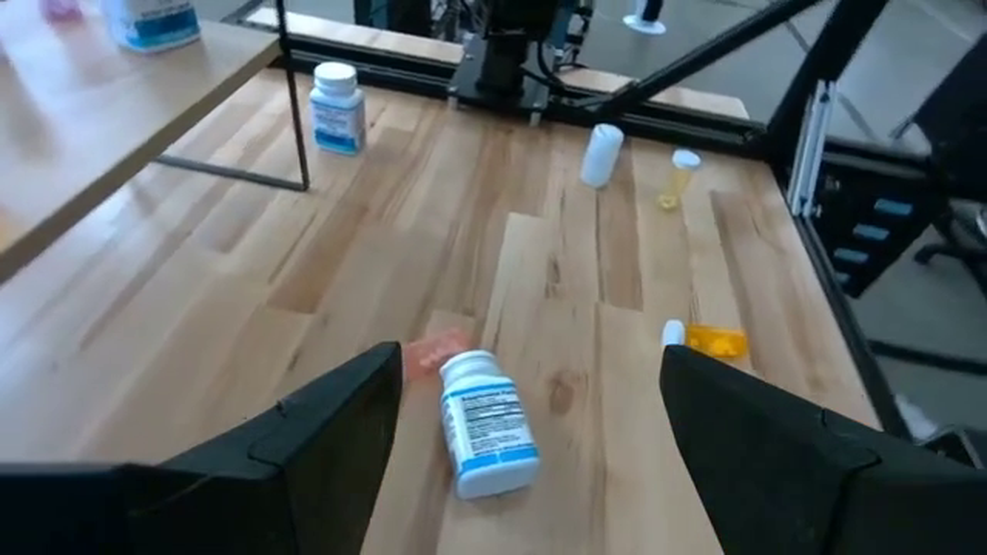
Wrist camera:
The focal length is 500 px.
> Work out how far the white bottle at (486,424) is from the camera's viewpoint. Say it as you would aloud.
Thirty centimetres
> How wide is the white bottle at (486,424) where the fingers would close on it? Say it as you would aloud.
Five centimetres
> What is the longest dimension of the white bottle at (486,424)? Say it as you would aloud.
Nine centimetres
